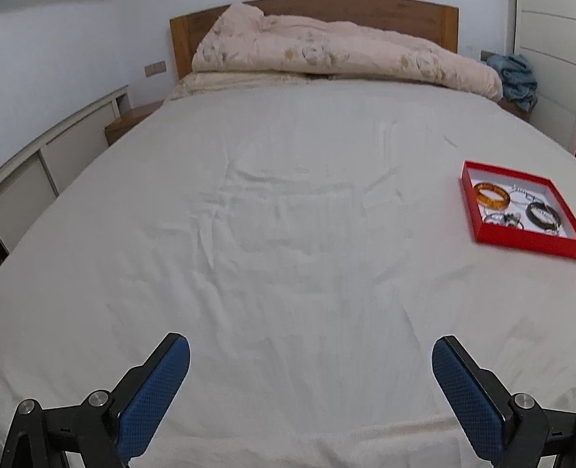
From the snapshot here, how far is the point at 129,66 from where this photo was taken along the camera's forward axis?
5.433ft

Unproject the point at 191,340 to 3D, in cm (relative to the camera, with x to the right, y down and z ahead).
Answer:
(-10.5, 11.2, 29.2)

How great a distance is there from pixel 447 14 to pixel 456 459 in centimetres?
213.2

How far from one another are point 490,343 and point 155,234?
492 mm

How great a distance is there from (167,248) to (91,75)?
1.72 metres

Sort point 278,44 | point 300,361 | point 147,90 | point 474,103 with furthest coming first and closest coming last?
point 147,90 → point 278,44 → point 474,103 → point 300,361

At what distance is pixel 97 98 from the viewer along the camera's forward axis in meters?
1.44

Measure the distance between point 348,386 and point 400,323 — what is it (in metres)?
0.09

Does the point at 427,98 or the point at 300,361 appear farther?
the point at 427,98

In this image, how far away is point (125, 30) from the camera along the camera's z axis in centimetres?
146.7

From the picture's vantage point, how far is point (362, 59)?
1.22 metres

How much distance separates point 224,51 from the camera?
1304 mm

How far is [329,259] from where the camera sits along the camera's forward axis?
0.37 m

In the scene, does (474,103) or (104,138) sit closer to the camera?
(474,103)

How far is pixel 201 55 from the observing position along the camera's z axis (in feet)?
4.32

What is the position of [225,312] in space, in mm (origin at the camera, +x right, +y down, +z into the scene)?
(-71, 87, 318)

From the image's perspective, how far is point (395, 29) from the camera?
143.0 cm

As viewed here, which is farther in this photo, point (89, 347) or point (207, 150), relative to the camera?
point (207, 150)

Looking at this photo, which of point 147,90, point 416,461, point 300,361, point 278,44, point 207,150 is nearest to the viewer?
point 416,461

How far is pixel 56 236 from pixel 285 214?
20.07 inches

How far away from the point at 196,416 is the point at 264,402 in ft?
0.22

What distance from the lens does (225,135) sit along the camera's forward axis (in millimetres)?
786

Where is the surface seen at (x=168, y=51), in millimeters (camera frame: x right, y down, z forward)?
(-829, -1238, 1615)
